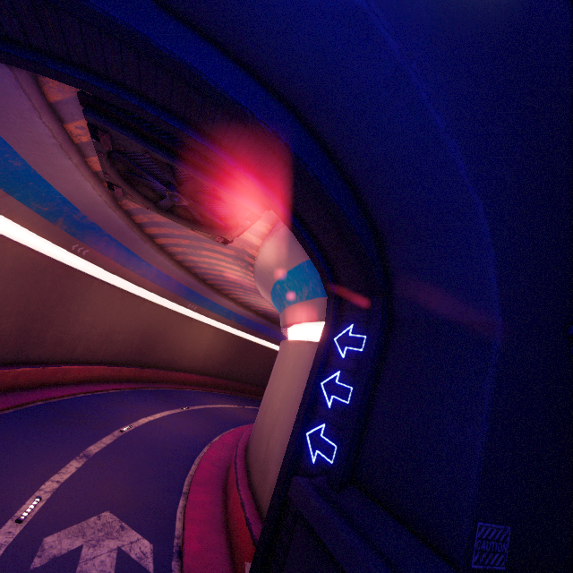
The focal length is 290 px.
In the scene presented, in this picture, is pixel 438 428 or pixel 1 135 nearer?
pixel 438 428

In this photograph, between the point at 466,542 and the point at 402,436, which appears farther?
the point at 402,436

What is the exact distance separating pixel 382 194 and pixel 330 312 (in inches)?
159

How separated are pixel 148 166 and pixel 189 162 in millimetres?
2874

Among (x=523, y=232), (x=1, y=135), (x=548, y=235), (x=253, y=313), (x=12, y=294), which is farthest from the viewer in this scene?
(x=253, y=313)

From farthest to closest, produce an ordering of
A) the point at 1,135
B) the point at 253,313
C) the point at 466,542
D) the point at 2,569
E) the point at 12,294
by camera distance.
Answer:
the point at 253,313 > the point at 12,294 > the point at 1,135 > the point at 2,569 > the point at 466,542

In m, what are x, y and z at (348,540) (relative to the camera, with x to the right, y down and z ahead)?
(1.11, 4.52, 5.10)

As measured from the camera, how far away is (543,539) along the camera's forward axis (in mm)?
5039

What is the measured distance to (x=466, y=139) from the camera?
502 centimetres

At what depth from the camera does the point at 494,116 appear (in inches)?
216

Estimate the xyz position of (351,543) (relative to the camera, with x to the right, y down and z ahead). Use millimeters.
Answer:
(1142, 4512, 5039)

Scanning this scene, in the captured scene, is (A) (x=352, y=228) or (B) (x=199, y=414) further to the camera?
(B) (x=199, y=414)

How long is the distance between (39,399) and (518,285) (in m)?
22.4

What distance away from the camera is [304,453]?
8.03 m

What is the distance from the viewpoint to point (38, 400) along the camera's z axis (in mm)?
16328

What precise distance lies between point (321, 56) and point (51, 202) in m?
14.6

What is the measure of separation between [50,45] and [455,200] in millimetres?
9024

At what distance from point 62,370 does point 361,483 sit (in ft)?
71.5

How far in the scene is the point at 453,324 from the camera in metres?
5.80

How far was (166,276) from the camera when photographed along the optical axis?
26.7 meters

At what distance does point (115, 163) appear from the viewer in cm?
1062

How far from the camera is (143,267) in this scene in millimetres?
23922

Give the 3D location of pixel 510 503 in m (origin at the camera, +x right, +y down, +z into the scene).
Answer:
(3.70, 3.58, 4.72)
